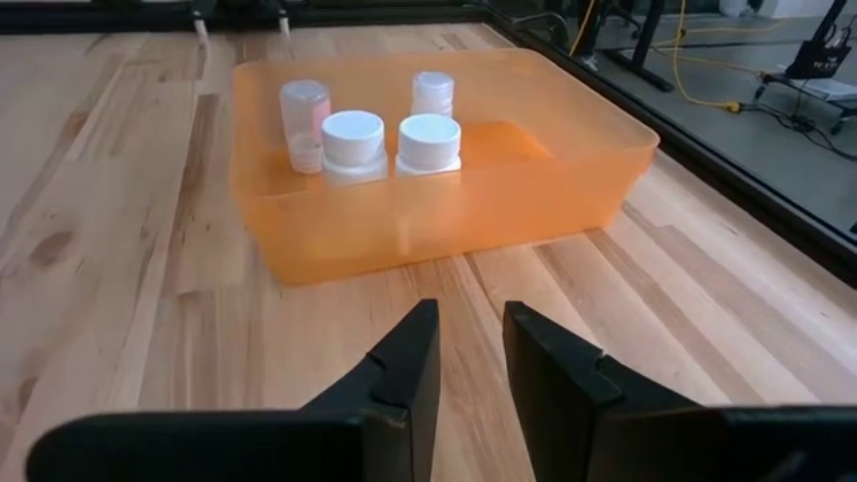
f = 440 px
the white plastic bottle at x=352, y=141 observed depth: 237 millimeters
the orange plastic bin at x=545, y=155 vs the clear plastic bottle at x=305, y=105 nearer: the clear plastic bottle
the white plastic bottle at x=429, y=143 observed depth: 237 millimeters
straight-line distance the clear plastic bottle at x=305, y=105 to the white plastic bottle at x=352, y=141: 82 millimeters
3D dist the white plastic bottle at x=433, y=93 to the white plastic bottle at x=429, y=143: 104 millimeters
